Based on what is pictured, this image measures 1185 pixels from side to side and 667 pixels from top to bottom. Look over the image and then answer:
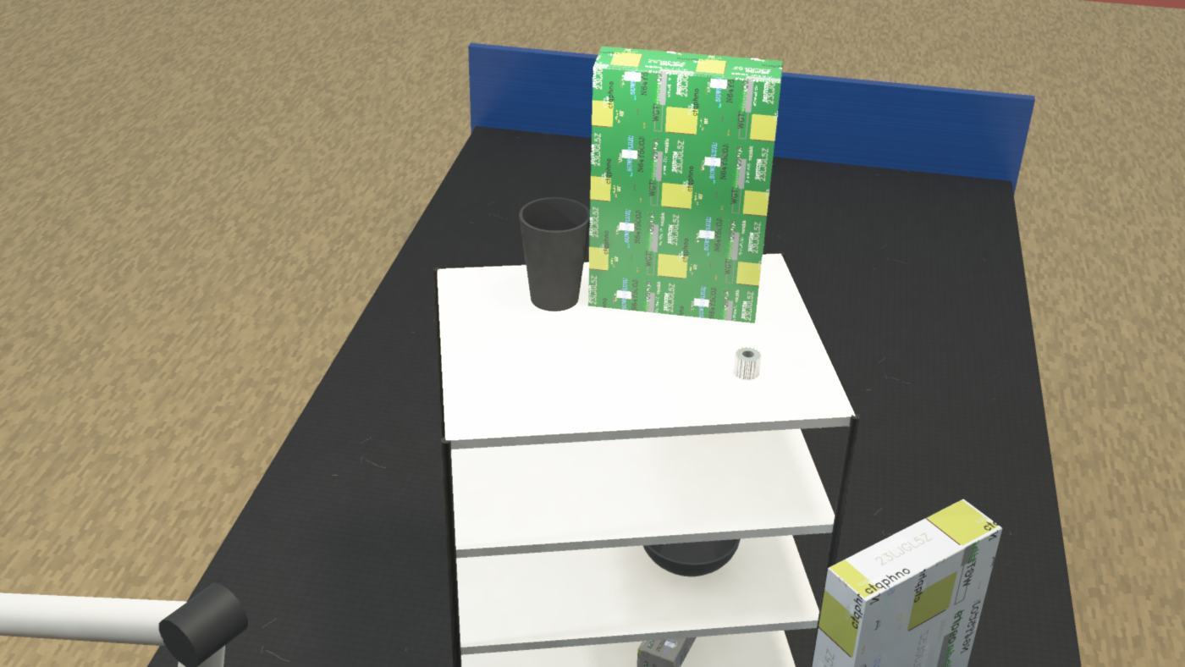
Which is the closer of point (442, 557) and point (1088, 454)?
point (442, 557)

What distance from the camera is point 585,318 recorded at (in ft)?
4.80

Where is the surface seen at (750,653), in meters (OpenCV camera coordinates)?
(0.190, 0.386, 1.632)

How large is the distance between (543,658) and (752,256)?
0.56m

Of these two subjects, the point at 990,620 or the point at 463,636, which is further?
the point at 990,620

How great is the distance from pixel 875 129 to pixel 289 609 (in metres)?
1.56

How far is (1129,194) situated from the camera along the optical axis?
408.5 centimetres

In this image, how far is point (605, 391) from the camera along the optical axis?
4.445 ft

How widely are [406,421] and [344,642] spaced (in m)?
0.44

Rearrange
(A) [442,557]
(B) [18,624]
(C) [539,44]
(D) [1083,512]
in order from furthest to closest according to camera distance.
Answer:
1. (C) [539,44]
2. (D) [1083,512]
3. (A) [442,557]
4. (B) [18,624]

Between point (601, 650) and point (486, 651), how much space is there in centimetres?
22.2

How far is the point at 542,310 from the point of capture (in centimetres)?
147.5

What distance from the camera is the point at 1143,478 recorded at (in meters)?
2.98

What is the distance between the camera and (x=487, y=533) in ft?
4.54

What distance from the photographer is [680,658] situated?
1.60m

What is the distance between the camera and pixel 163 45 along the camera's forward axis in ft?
16.02

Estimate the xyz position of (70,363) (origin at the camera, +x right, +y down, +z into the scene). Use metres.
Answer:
(-1.253, 0.072, 3.252)
